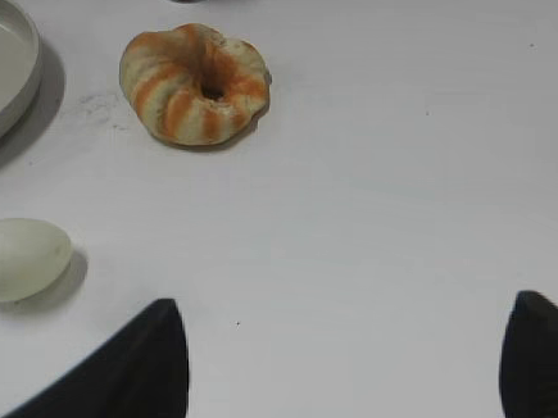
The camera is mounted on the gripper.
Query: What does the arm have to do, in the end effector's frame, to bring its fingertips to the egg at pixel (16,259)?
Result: left 17.1 centimetres, down 8.5 centimetres, forward 19.7 centimetres
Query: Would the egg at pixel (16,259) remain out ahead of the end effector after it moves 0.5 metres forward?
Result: no
